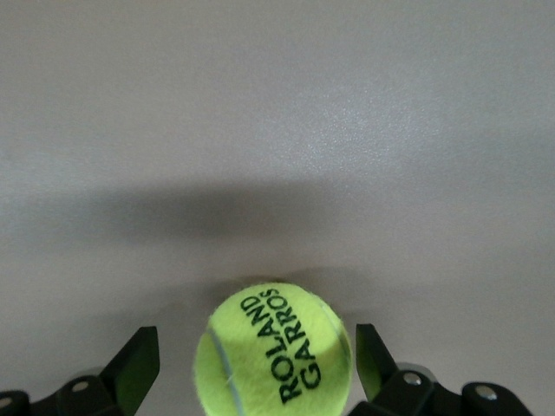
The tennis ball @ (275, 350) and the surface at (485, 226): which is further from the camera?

the surface at (485, 226)

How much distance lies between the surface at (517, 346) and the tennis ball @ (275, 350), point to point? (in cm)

14.3 cm

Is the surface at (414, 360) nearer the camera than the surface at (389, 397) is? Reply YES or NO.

NO

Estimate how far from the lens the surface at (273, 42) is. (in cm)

16.2 cm

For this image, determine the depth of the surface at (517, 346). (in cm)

17.9 cm

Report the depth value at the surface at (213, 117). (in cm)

16.6 cm

